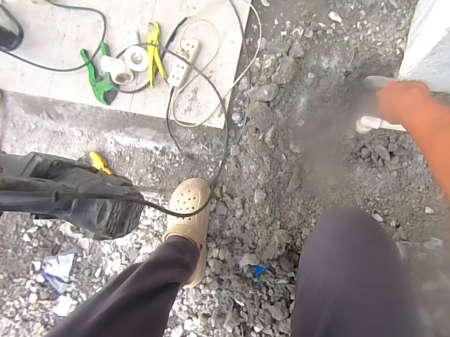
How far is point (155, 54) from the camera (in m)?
0.75
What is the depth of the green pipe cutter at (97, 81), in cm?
78.2
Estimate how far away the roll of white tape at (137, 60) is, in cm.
75.5
